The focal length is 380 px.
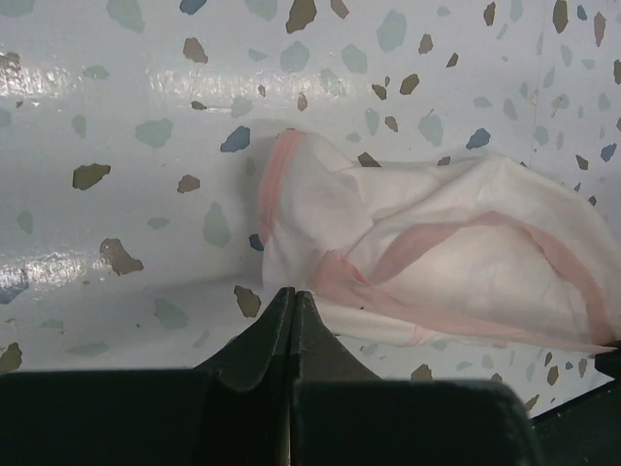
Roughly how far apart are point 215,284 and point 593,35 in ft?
0.955

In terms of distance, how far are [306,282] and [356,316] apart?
0.097 ft

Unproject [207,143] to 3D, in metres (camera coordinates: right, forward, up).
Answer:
(-0.048, 0.166, 0.041)

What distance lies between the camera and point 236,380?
68 mm

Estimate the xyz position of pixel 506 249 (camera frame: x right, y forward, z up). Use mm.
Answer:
(124, 247, -9)

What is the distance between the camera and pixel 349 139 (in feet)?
0.638

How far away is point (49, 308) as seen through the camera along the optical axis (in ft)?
0.508

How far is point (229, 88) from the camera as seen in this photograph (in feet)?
0.543

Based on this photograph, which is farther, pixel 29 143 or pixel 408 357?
pixel 408 357

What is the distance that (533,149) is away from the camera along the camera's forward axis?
0.823ft

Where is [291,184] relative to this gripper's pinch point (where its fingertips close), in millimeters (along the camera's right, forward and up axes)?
(-4, 30, 49)

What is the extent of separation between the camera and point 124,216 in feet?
0.522

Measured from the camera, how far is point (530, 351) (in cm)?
29.8

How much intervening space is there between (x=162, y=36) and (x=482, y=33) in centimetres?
17.3

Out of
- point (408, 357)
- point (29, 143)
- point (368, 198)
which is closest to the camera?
point (29, 143)

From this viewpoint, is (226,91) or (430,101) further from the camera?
(430,101)

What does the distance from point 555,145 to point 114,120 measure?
0.269 m

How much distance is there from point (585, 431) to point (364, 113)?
1.225 ft

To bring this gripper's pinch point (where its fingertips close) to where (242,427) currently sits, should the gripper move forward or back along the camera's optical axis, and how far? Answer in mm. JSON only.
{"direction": "back", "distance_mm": 99}

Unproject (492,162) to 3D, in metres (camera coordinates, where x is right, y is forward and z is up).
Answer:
(0.107, 0.228, 0.045)

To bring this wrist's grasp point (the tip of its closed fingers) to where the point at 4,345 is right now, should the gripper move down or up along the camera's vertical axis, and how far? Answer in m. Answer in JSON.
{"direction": "down", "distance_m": 0.020}

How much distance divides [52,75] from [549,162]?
0.287 m

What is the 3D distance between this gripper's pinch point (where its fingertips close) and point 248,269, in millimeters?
47

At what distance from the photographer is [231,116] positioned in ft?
0.553

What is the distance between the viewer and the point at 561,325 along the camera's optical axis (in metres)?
0.271

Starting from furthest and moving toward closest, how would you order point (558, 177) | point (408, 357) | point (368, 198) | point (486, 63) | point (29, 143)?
point (558, 177) > point (408, 357) > point (486, 63) > point (368, 198) > point (29, 143)

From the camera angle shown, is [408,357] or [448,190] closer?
[448,190]
